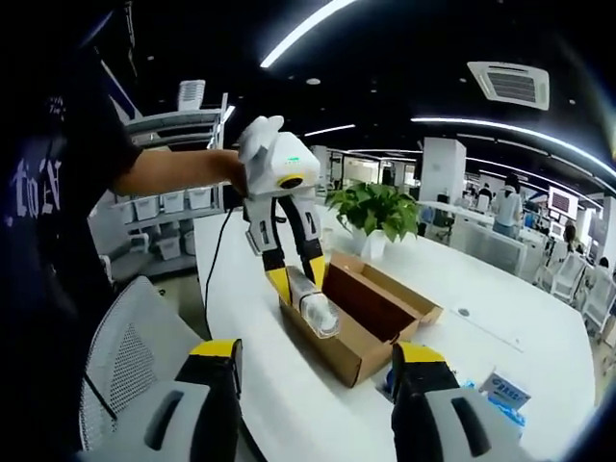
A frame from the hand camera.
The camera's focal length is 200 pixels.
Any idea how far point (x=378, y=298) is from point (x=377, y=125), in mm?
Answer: 5506 mm
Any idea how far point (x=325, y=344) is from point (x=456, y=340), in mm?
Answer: 329 mm
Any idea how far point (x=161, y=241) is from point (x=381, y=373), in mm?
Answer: 2514 mm
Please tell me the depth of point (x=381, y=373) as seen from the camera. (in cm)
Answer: 31.4 cm
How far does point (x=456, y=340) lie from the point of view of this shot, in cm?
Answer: 37.1 cm
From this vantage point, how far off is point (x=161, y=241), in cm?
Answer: 186.2 cm
